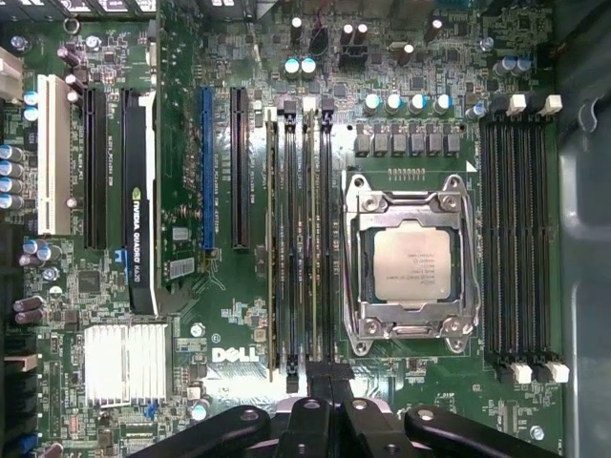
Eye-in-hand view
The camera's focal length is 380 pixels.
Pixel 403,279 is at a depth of 21 cm.
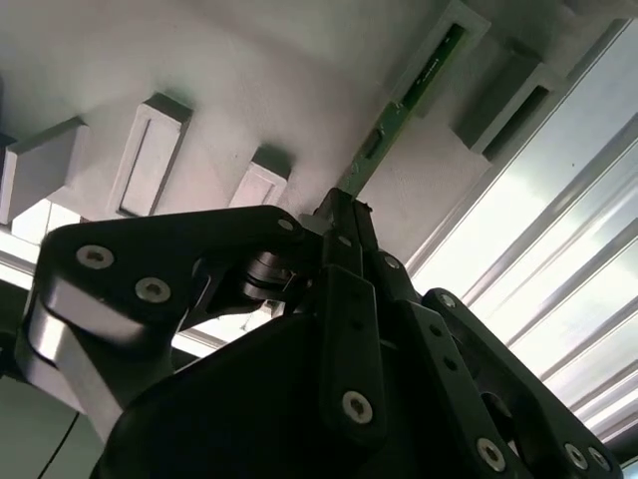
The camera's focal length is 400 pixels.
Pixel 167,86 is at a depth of 16 cm.
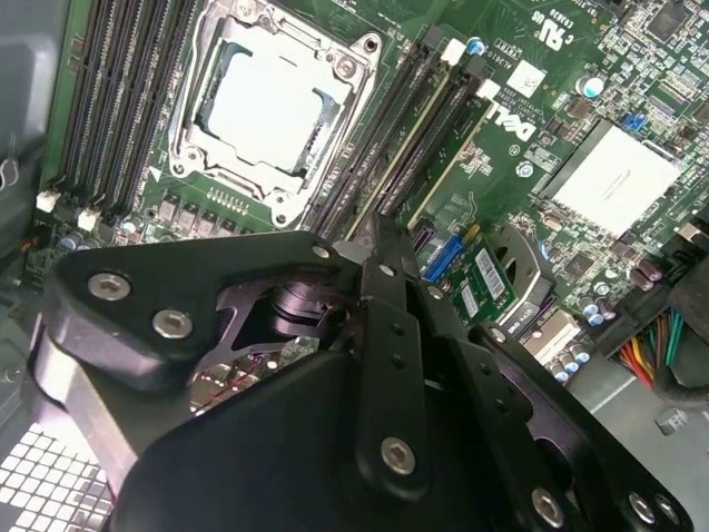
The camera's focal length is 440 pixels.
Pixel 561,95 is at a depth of 20 cm.
